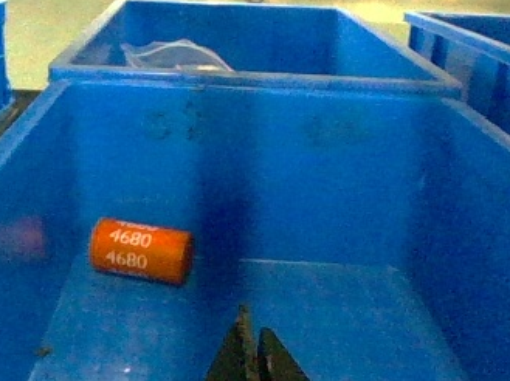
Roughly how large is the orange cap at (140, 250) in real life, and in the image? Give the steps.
True size ~ 8.3 cm
Endpoints: (92, 241), (191, 260)
Apparent size = sqrt((191 - 92)**2 + (260 - 241)**2) = 101 px
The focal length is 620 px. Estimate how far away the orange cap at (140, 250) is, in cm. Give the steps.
Depth = focal length * true size / apparent size = 620 * 8.3 / 101 = 51.0 cm
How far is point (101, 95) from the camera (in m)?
0.505
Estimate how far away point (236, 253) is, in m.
0.554
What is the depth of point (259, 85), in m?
0.506
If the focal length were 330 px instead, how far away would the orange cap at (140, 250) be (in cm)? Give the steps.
Depth = focal length * true size / apparent size = 330 * 8.3 / 101 = 27.1 cm
